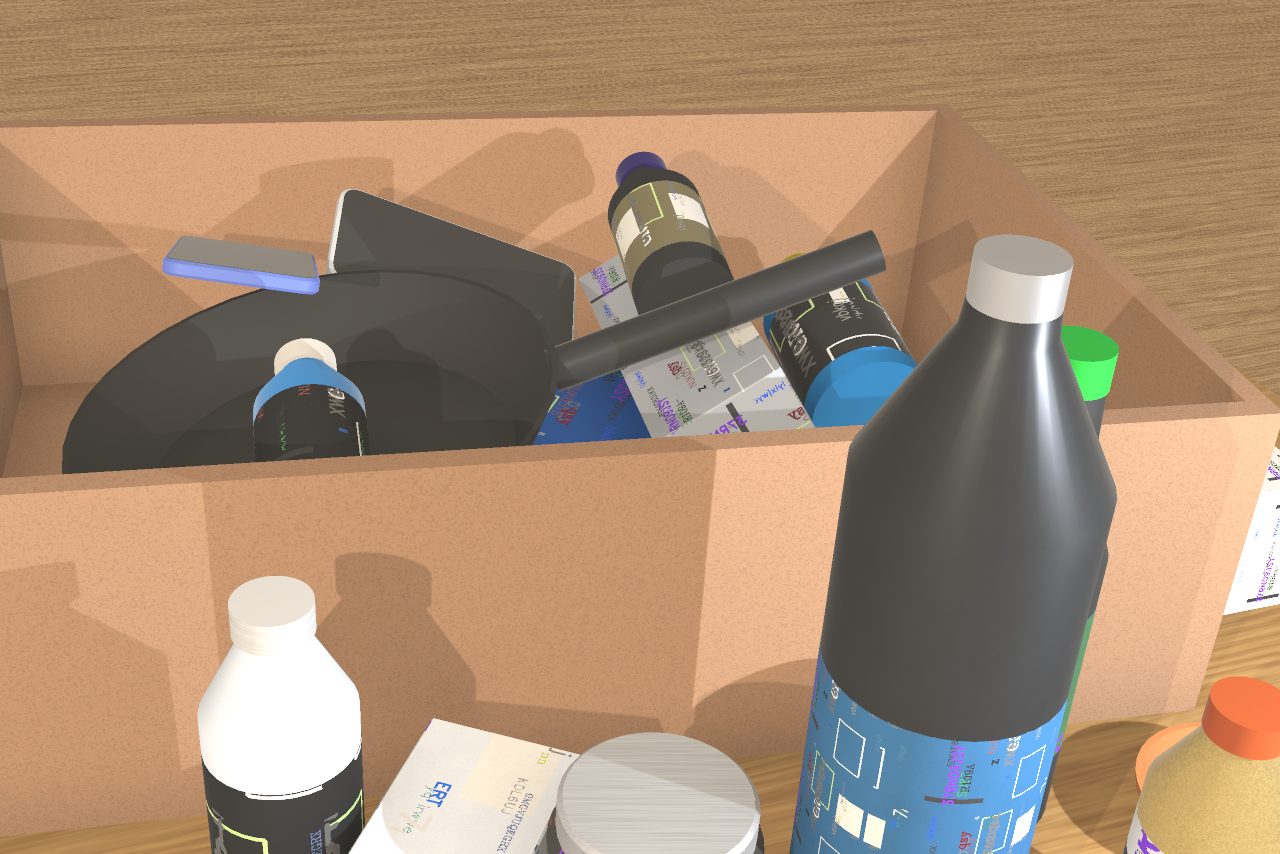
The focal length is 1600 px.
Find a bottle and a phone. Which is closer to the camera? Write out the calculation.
Bottle: pixel (959, 582), depth ≈ 49.9 cm
Phone: pixel (242, 265), depth ≈ 79.5 cm
Comparison: 49.9 < 79.5
Closer to the camera: bottle
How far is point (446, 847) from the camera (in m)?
0.591
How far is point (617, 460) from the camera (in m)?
0.644
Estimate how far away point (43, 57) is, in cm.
380.3
